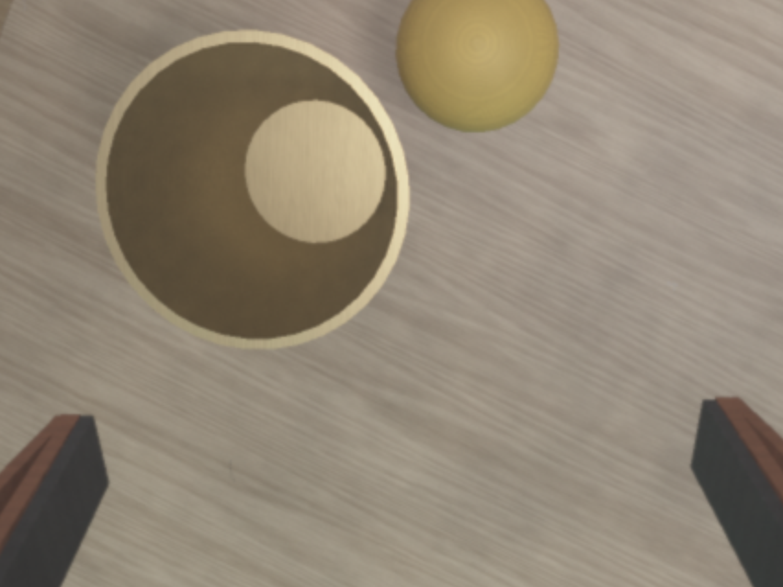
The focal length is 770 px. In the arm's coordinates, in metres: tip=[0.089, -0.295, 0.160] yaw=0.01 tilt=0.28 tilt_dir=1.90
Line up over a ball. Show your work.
Ball: pixel (476, 48)
Where the gripper would land: (445, 219)
Offset right in the image ≈ 0.013 m
Offset up in the image ≈ 0.061 m
Image right, in the arm's axes = (cos(yaw), sin(yaw)) = (cos(0.01), sin(0.01)) = (1.000, 0.010)
Image up, in the arm's axes = (-sin(yaw), cos(yaw)) = (-0.010, 1.000)
Move = offset right × image right + offset up × image up = 0.013 × (1.000, 0.010) + 0.061 × (-0.010, 1.000) = (0.012, 0.061) m
Goal = tip + move = (0.089, -0.295) + (0.012, 0.061) = (0.101, -0.234) m
Distance to move = √(0.012² + 0.061²) = 0.062 m
Lined up before moving (within 0.02 m)? 0.062 ≥ 0.02, so no
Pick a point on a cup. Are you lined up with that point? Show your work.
Cup: pixel (252, 190)
Where the gripper would land: (445, 219)
Offset right in the image ≈ -0.077 m
Offset up in the image ≈ 0.013 m
Image right, in the arm's axes = (cos(yaw), sin(yaw)) = (cos(0.01), sin(0.01)) = (1.000, 0.010)
Image up, in the arm's axes = (-sin(yaw), cos(yaw)) = (-0.010, 1.000)
Move = offset right × image right + offset up × image up = -0.077 × (1.000, 0.010) + 0.013 × (-0.010, 1.000) = (-0.077, 0.012) m
Goal = tip + move = (0.089, -0.295) + (-0.077, 0.012) = (0.012, -0.283) m
Distance to move = √((-0.077)² + 0.012²) = 0.078 m
Lined up (within 0.02 m)? 0.078 ≥ 0.02, so no
